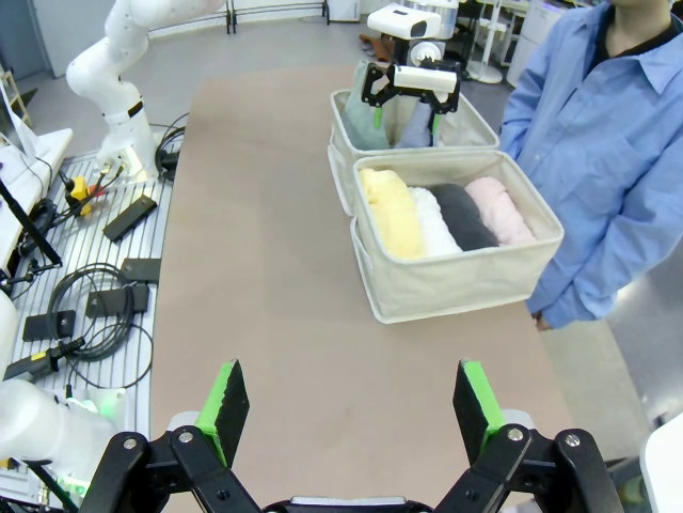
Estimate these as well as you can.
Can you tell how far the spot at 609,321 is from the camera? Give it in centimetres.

164.2 cm

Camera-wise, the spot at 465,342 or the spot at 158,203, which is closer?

The spot at 465,342

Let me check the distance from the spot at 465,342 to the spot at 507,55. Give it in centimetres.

355.2 cm

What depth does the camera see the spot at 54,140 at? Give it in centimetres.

98.4 cm

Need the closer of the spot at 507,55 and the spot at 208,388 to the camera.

The spot at 208,388

